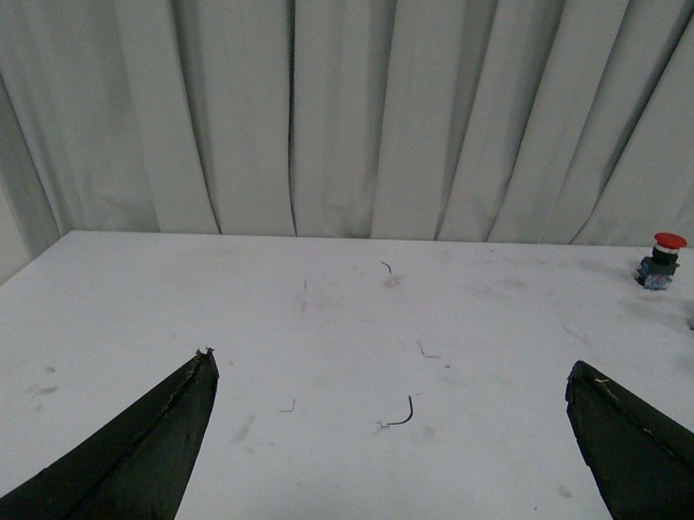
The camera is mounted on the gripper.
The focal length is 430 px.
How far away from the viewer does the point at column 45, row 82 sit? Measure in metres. about 0.555 metres
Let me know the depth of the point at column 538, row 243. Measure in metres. about 0.714 metres
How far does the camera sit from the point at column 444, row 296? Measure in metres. about 0.578 metres
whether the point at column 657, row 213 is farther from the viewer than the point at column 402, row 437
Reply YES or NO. YES
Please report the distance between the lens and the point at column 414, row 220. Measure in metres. about 0.683 metres
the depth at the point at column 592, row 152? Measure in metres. about 0.607 metres
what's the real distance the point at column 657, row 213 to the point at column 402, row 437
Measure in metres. about 0.578 metres
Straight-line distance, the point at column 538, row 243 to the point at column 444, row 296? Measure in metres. about 0.245 metres
